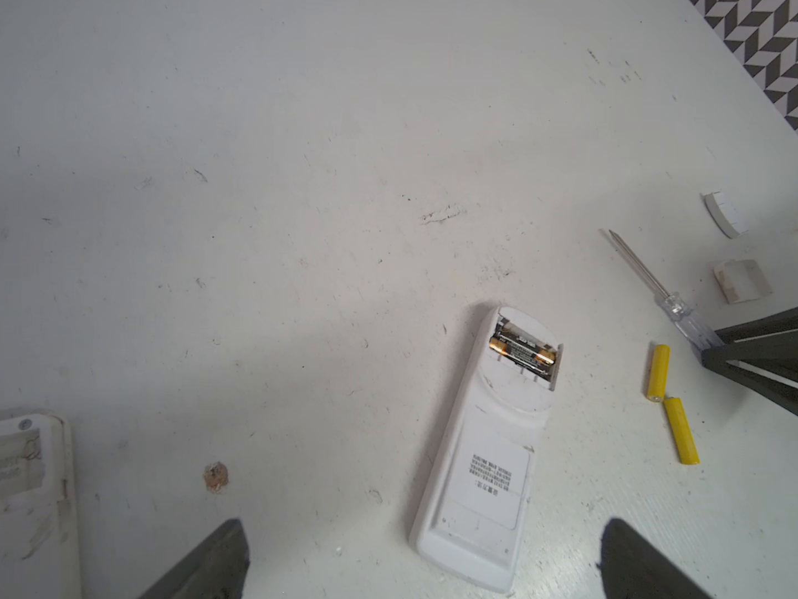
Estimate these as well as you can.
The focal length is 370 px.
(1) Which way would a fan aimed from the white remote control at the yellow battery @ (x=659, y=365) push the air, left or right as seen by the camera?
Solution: Right.
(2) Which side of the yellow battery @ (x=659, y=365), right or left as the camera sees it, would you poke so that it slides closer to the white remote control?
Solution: Right.
